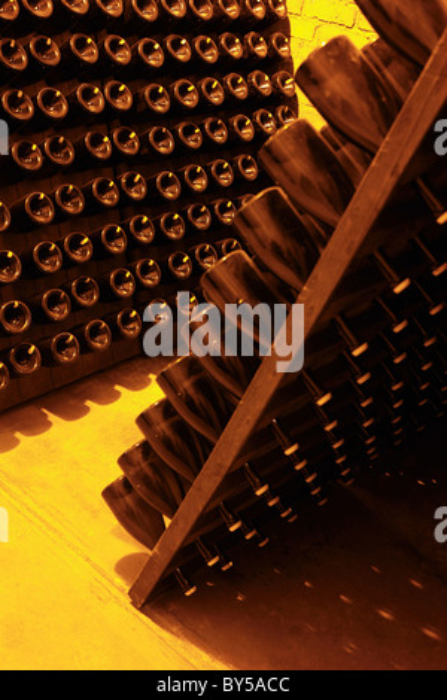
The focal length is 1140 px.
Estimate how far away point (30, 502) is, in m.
2.666
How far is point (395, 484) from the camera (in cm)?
280.5
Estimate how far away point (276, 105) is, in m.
3.844
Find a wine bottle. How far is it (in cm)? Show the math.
Pixel: (33, 210)
Endpoints: (12, 218), (52, 204)
Size in pixels = √((52 − 12)² + (218 − 204)²) = 42 px
True size ≈ 11.0 cm
Distance from the camera = focal length × true size ÷ size in pixels = 1140 × 11.0 ÷ 42 = 298.6 cm
